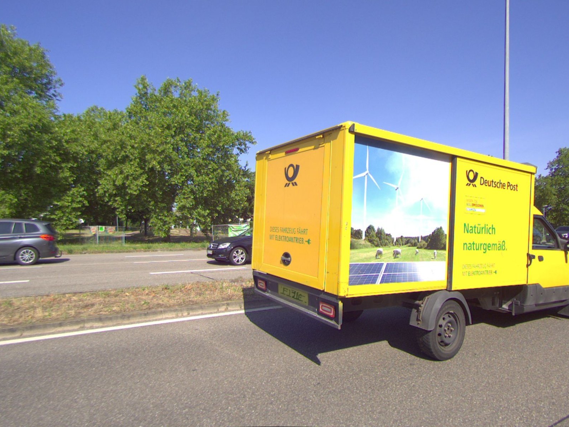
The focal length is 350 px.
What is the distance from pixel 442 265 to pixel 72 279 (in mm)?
8001

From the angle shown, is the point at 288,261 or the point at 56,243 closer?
the point at 288,261

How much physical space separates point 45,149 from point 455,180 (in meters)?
28.2

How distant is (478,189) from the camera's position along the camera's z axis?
408 centimetres

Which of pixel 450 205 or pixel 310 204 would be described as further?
pixel 450 205

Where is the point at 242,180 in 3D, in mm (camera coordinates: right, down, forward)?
(-313, -236, 2581)

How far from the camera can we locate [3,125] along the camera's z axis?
2252cm

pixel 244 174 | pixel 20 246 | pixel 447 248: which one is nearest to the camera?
pixel 244 174

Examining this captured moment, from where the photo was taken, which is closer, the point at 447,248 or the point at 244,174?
the point at 244,174

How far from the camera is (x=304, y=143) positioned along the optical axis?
286cm

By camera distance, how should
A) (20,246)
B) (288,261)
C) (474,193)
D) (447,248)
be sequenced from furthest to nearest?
1. (20,246)
2. (474,193)
3. (447,248)
4. (288,261)

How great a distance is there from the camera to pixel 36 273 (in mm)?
8931

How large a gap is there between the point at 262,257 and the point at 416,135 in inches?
78.4

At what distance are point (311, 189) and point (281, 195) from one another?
30 centimetres

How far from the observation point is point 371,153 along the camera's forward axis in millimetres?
3257

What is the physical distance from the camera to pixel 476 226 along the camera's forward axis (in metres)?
4.08

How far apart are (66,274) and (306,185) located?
8.43 m

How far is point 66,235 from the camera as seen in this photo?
13.0 m

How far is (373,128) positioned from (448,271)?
1800 millimetres

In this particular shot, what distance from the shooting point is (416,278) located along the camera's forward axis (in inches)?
139

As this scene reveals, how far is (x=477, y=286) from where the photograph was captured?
13.3 ft

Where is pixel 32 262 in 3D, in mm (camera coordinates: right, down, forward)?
(-8724, 1638, 12002)

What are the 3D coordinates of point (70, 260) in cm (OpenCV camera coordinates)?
(-790, 166, 1281)
